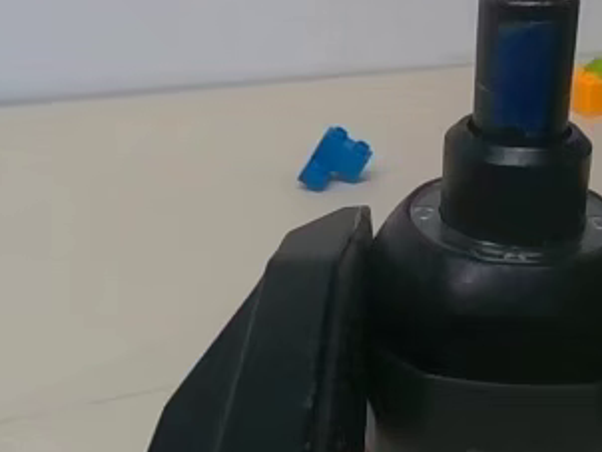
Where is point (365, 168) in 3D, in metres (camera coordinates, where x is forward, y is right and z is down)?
(0.528, 0.044, -0.039)

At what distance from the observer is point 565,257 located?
8.1 cm

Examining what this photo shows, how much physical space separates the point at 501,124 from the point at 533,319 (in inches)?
0.80

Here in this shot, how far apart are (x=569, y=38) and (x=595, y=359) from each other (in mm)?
33

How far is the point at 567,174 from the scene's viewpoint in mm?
81

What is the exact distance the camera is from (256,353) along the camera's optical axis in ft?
0.23

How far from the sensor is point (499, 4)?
0.08m

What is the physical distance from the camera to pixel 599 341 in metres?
0.08

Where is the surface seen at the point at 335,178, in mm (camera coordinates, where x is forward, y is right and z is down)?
(514, 23, -31)

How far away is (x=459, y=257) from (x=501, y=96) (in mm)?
18

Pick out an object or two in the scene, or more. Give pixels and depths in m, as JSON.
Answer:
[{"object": "electric screwdriver", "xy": [499, 337], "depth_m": 0.080}]

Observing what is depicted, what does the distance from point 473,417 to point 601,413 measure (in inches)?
0.54

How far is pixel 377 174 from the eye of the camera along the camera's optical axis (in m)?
0.52

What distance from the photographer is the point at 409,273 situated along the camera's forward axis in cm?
8.5

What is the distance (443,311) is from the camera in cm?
8.2
